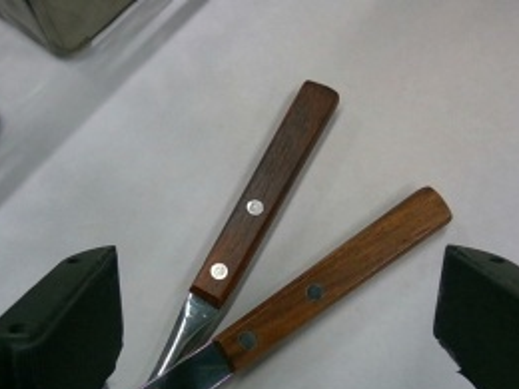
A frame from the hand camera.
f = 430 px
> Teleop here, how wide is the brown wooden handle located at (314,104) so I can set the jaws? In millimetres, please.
15 mm
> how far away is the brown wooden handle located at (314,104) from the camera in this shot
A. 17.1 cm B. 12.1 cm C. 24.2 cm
A
